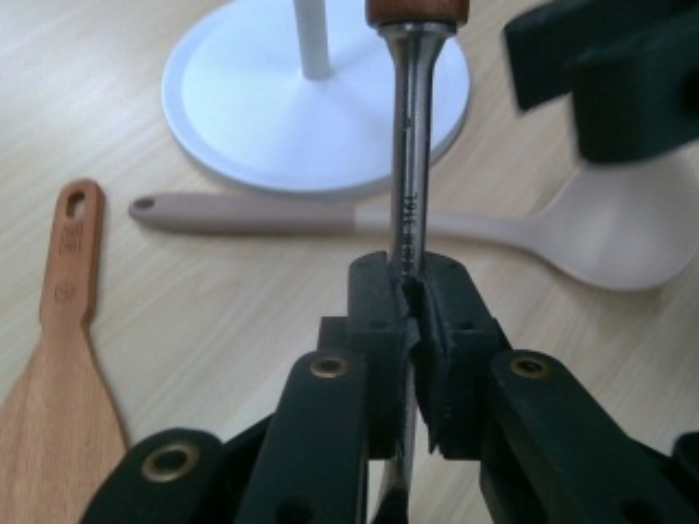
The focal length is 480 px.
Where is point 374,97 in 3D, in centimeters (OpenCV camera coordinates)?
(1.7, -10.9, 31.2)

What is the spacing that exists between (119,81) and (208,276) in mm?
180

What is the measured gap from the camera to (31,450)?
21.1cm

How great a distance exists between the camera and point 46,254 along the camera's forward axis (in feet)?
0.88

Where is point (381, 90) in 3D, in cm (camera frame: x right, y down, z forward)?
(2.1, -11.4, 31.5)

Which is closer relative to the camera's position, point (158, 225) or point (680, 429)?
point (680, 429)

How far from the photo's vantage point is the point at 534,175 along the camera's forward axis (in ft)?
0.96

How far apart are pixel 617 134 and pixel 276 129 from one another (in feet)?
0.80

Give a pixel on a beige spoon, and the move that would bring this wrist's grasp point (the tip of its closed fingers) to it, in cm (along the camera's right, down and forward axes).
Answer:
(551, 230), offset (10.3, -2.5, 15.3)

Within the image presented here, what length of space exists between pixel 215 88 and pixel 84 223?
12.2cm

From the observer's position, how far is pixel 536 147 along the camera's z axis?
303 mm

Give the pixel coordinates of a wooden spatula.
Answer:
[60,361]

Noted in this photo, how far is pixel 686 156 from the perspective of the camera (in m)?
0.30

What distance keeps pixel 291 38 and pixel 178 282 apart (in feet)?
0.65

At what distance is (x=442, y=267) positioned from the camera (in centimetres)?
8.8

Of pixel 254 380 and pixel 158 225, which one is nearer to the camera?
pixel 254 380

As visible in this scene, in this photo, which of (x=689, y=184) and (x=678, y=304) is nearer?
(x=689, y=184)

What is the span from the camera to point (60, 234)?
0.868ft

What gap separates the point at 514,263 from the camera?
26.1cm
